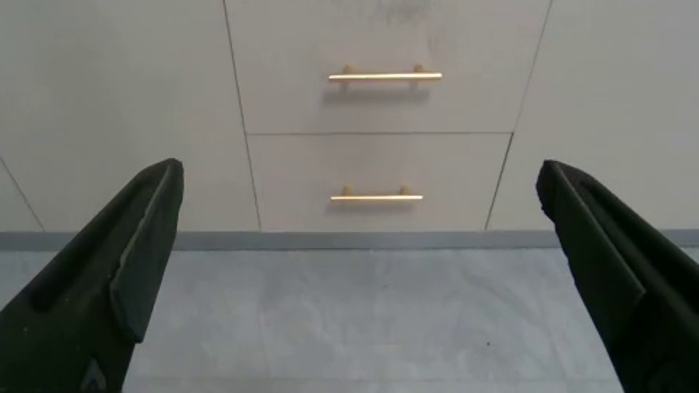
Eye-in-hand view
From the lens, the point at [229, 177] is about 0.754 m away.
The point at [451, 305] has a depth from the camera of 0.816 m.
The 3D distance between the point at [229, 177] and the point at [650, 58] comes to 0.622 m.
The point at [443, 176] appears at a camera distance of 0.770 m.
